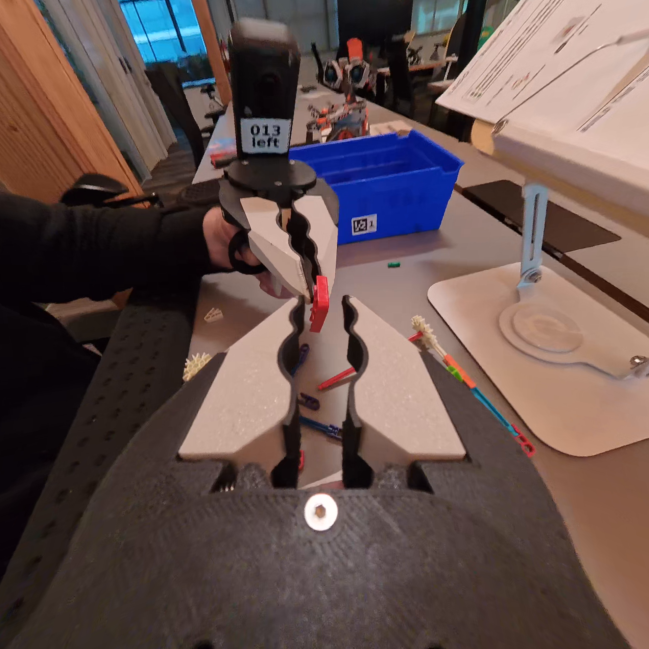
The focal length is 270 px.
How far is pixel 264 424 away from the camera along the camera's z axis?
0.227 feet

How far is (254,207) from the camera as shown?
0.197 meters

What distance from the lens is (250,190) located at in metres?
0.210

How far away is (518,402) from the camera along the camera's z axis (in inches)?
9.59

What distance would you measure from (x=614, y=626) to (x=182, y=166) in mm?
5015

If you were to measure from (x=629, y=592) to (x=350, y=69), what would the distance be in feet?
2.902

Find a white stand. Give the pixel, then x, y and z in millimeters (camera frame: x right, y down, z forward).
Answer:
(526,351), at (202, 27, 272)

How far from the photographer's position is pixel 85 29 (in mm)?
3073

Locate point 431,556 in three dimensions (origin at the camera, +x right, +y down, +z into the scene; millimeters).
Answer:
(17, 38, 44)

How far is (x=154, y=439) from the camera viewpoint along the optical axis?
0.065 m

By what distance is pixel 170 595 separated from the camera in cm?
4.0

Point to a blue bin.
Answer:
[382, 182]

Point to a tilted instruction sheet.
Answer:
[561,70]

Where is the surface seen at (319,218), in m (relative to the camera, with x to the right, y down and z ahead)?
(-0.004, -0.077, 0.199)

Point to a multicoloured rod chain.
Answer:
(467, 382)

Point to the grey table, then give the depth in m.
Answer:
(379, 281), 0.385 m

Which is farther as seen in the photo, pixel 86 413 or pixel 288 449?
pixel 86 413

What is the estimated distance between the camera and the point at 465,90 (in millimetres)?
303

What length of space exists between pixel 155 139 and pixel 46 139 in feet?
16.263

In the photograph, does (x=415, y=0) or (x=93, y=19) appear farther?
(x=415, y=0)

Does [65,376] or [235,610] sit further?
[65,376]

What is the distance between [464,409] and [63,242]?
44.4cm
